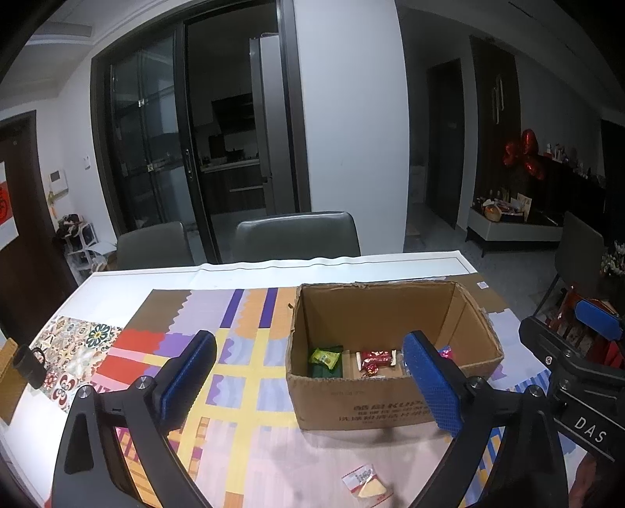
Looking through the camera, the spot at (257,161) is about 3.04 metres away.
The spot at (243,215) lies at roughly 3.18 metres from the camera.
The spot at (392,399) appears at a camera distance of 0.21 metres.
